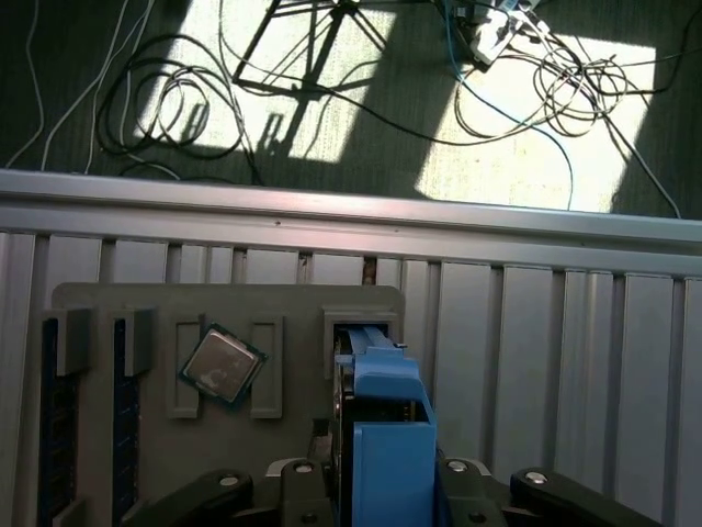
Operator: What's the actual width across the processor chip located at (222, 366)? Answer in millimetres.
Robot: 37 mm
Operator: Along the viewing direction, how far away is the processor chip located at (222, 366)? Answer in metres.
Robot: 0.24 m
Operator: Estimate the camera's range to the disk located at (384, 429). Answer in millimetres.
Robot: 107 mm
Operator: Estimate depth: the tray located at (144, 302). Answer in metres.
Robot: 0.25 m
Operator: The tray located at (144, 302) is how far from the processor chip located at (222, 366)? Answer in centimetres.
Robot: 6 cm
